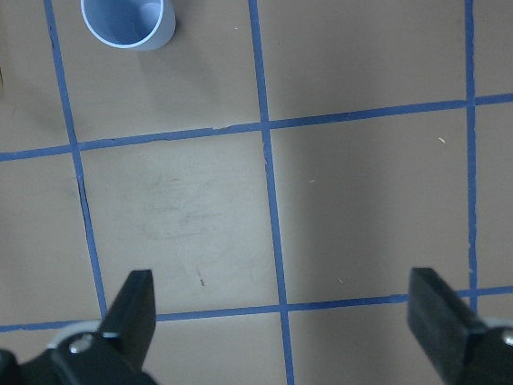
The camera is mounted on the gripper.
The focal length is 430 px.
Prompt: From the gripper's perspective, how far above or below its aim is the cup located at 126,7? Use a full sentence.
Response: The up/down offset of the cup located at 126,7 from the tool axis, in the end effector's frame, is 15.5 cm up.

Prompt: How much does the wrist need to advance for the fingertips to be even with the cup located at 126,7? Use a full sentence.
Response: Looking down the gripper's axis, the fingertips are behind the cup located at 126,7 by 34.6 cm.

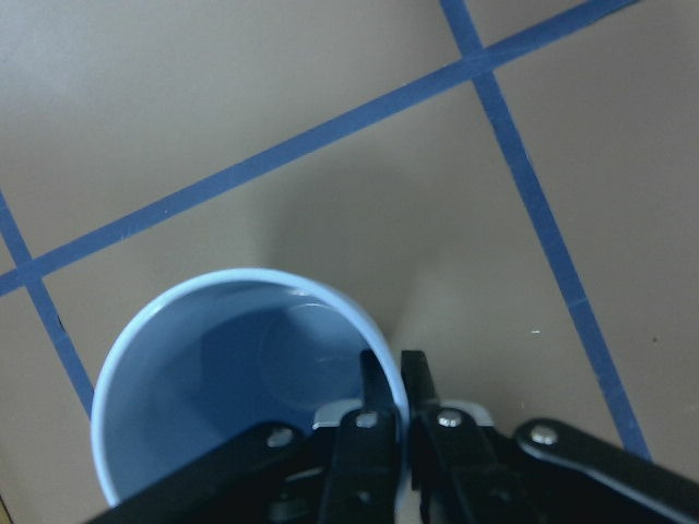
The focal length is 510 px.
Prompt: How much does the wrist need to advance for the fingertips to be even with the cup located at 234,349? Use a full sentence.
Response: Looking down the gripper's axis, the fingertips are behind the cup located at 234,349 by 4.2 cm.

